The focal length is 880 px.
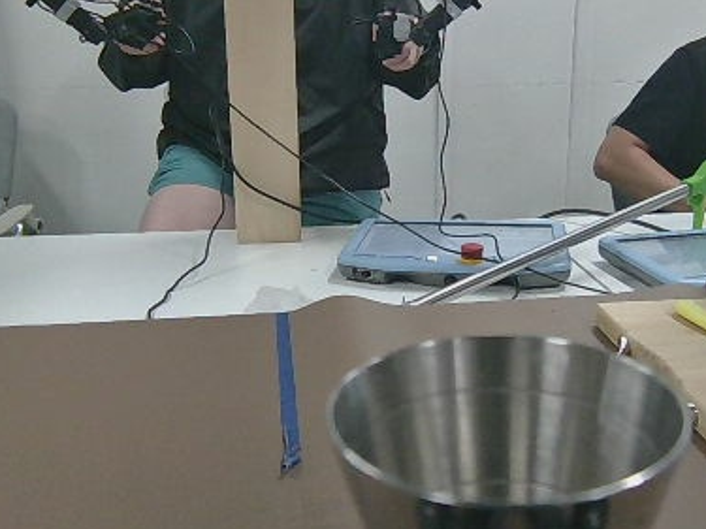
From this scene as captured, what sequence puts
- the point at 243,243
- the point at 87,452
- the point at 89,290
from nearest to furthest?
the point at 87,452, the point at 89,290, the point at 243,243

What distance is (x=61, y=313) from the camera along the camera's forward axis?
1031 mm

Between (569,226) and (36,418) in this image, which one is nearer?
(36,418)

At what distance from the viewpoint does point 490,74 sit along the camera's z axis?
2.59m

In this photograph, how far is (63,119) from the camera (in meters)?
2.46

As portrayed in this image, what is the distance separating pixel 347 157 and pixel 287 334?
40.40 inches

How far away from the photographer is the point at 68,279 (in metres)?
1.16

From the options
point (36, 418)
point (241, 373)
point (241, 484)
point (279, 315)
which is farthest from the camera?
point (279, 315)

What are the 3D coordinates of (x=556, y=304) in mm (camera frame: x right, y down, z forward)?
(167, 33, 707)

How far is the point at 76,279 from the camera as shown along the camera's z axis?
45.44 inches

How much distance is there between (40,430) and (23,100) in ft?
6.91

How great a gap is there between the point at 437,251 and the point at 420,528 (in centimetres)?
94.7

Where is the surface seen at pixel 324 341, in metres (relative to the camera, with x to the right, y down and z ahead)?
(-0.020, 0.056, 0.641)

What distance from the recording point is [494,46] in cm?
256.7

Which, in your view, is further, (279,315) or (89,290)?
(89,290)

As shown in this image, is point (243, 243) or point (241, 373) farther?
point (243, 243)

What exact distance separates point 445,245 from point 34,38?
1.66 meters

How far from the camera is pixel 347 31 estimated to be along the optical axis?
159.9 centimetres

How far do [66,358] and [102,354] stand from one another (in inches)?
0.91

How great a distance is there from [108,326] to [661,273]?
2.176ft

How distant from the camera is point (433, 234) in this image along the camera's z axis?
3.994 feet

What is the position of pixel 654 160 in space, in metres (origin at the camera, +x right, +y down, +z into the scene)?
(0.613, -0.211, 1.734)

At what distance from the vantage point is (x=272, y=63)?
1.24 metres
